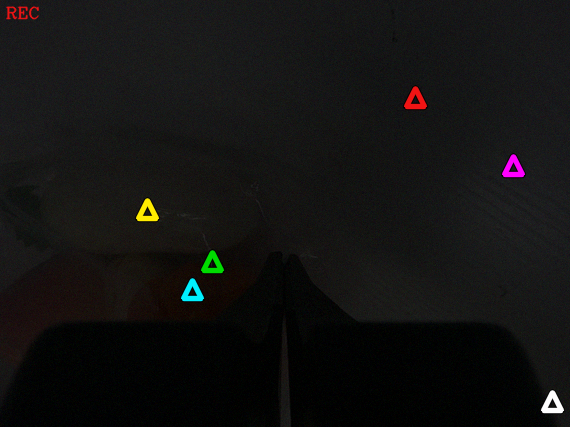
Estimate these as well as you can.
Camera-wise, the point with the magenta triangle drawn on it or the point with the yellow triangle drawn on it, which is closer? point with the magenta triangle drawn on it
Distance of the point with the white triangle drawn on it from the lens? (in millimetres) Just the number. 156
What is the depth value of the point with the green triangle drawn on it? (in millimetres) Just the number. 174
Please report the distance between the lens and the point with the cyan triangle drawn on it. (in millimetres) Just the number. 151
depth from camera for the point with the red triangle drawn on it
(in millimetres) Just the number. 151
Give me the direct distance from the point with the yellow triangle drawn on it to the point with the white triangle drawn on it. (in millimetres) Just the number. 208
